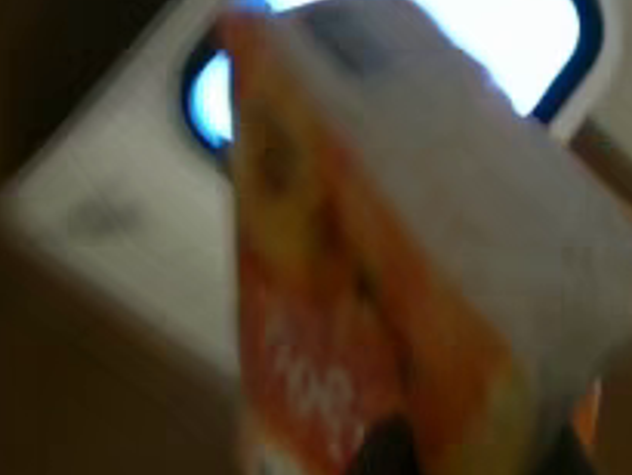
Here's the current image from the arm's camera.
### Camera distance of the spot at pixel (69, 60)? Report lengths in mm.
That's 270 millimeters.

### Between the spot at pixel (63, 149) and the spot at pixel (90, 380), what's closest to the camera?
The spot at pixel (63, 149), by the look of it.

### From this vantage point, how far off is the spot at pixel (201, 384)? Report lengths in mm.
277 millimeters, roughly.

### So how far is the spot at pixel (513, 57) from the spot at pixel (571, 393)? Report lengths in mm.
That's roughly 155 millimeters.

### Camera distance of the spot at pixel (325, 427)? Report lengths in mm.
It's about 114 millimeters away.

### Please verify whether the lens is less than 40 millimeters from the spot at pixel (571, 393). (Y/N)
N.

